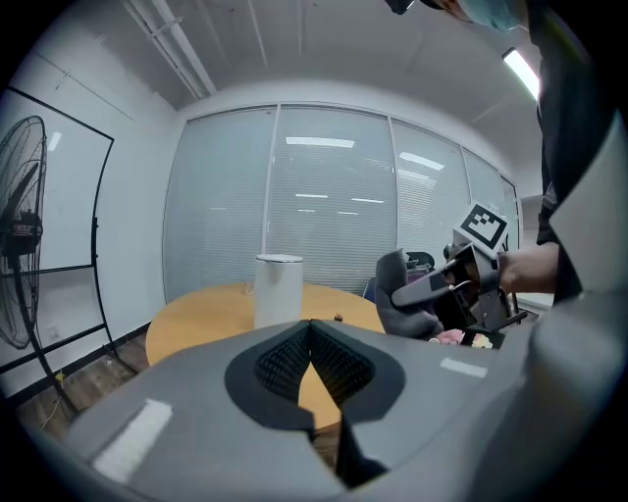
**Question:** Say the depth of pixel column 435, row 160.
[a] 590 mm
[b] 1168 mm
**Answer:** b

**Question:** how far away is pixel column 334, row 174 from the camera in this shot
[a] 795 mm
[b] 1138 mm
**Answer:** b

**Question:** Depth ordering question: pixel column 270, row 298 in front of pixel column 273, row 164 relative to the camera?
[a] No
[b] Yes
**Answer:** b

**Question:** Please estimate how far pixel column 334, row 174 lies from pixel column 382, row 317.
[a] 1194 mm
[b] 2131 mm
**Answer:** a

